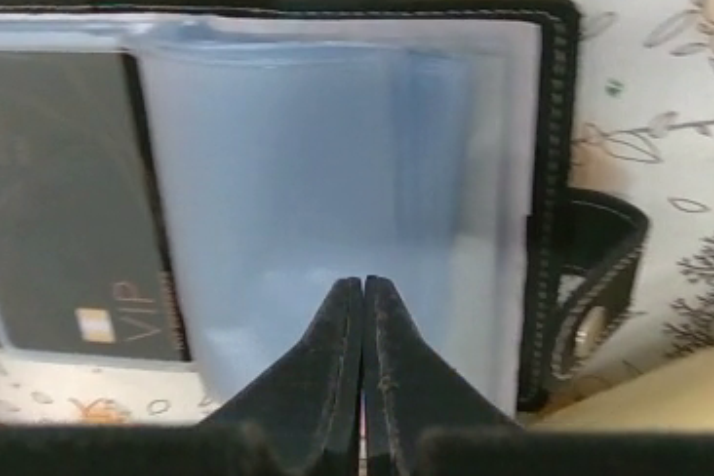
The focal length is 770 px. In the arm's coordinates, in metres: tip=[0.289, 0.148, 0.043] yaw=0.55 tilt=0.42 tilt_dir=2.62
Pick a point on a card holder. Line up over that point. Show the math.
Card holder: at (217, 155)
Spot straight below the gripper: (386, 239)
Error right in the picture ≈ -0.036 m
Error up in the picture ≈ 0.017 m
Picture right, in the arm's axes = (cos(yaw), sin(yaw)) = (cos(0.55), sin(0.55)) = (0.853, 0.523)
Picture up, in the arm's axes = (-sin(yaw), cos(yaw)) = (-0.523, 0.853)
Move = error right × picture right + error up × picture up = -0.036 × (0.853, 0.523) + 0.017 × (-0.523, 0.853) = (-0.040, -0.004) m
Goal = tip + move = (0.289, 0.148) + (-0.040, -0.004) = (0.249, 0.144) m
Length of the move = √((-0.040)² + (-0.004)²) = 0.040 m
Already lined up (within 0.02 m)? 0.040 ≥ 0.02, so no
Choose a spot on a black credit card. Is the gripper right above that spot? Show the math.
Black credit card: at (34, 131)
Spot straight below the gripper: (386, 239)
Error right in the picture ≈ -0.081 m
Error up in the picture ≈ 0.019 m
Picture right, in the arm's axes = (cos(yaw), sin(yaw)) = (cos(0.55), sin(0.55)) = (0.853, 0.523)
Picture up, in the arm's axes = (-sin(yaw), cos(yaw)) = (-0.523, 0.853)
Move = error right × picture right + error up × picture up = -0.081 × (0.853, 0.523) + 0.019 × (-0.523, 0.853) = (-0.079, -0.026) m
Goal = tip + move = (0.289, 0.148) + (-0.079, -0.026) = (0.210, 0.122) m
Length of the move = √((-0.079)² + (-0.026)²) = 0.083 m
Lined up (within 0.02 m)? 0.083 ≥ 0.02, so no
